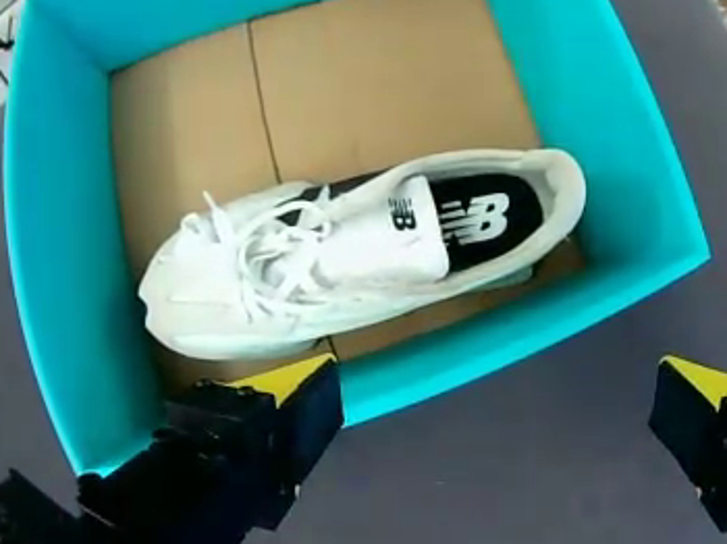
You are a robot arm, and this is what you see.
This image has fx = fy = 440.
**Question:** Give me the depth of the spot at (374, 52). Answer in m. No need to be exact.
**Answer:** About 0.32m from the camera.

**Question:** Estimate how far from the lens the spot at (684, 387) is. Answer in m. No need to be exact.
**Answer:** Roughly 0.08m from the viewpoint.

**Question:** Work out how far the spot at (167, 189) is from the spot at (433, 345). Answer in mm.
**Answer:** Straight line: 234mm.

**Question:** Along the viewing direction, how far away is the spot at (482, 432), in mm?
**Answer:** 319mm, roughly.

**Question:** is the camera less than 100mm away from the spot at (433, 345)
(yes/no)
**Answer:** No

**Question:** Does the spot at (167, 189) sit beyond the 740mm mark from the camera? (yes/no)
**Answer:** No

